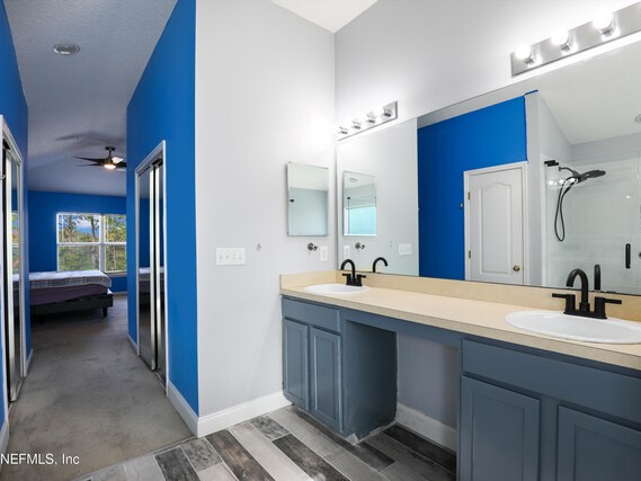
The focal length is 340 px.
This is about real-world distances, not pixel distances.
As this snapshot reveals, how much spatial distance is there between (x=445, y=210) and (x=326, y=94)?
1525 mm

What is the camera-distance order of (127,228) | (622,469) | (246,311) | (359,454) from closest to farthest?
1. (622,469)
2. (359,454)
3. (246,311)
4. (127,228)

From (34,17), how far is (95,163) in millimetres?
3920

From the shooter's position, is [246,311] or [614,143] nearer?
[614,143]

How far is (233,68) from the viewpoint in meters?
2.40

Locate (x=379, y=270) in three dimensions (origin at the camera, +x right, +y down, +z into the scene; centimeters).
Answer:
(45, 23, 263)

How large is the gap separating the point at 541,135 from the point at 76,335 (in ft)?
19.0

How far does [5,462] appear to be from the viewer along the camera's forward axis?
1974 mm

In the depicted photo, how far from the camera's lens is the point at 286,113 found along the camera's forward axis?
106 inches

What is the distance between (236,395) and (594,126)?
2.60 metres

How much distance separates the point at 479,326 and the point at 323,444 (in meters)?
1.30

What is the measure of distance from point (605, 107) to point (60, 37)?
3.81 m

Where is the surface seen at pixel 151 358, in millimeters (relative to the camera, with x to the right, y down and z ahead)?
(-1723, 1205, 3464)

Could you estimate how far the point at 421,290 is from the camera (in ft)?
7.54

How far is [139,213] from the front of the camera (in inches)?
146

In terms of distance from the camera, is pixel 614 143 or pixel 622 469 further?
pixel 614 143

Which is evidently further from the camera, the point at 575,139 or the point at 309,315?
the point at 309,315

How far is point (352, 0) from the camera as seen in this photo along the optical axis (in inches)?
104

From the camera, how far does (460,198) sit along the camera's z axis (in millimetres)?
2127

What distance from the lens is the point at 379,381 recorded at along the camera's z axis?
7.45ft

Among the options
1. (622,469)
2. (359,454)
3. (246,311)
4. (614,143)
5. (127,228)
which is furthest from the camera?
(127,228)

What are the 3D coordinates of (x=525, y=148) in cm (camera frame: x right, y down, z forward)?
(108, -49, 183)

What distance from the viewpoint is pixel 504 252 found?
6.25 ft
